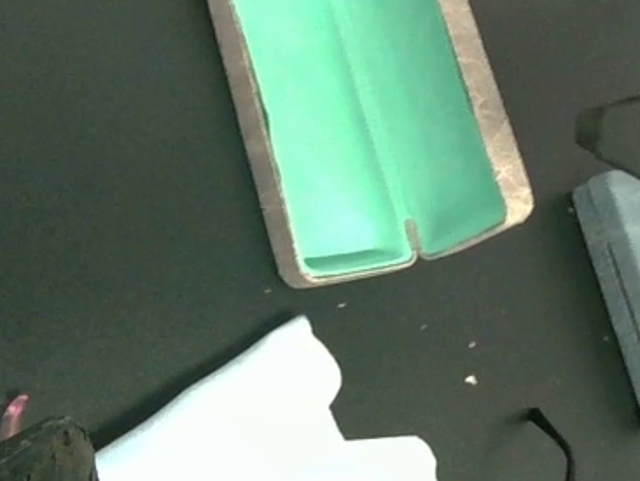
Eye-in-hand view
[INFO] the surface at 205,249 distance to camera: 27.7 centimeters
[INFO] the surface at 81,16 distance to camera: 27.9 centimeters
[INFO] the surface at 23,7 distance to camera: 26.7 centimeters
[INFO] the surface at 448,453 distance to camera: 30.9 centimeters
[INFO] the surface at 60,408 distance to camera: 23.1 centimeters
[INFO] the surface at 27,123 distance to camera: 25.4 centimeters
[INFO] the surface at 427,111 z-depth: 28.9 centimeters
